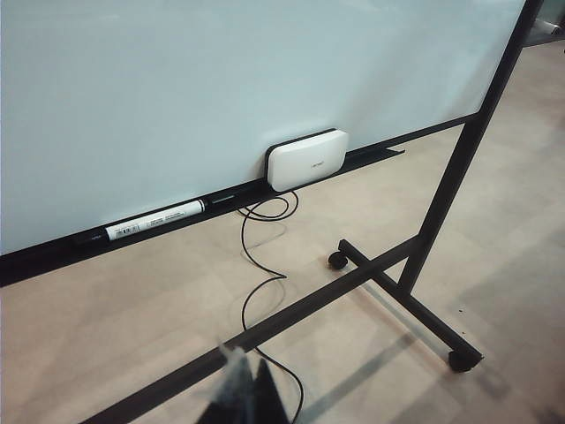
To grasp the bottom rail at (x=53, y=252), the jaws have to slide left.
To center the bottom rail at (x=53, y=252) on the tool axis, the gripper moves 219 mm left and 140 mm down.
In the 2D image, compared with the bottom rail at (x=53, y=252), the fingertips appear lower.
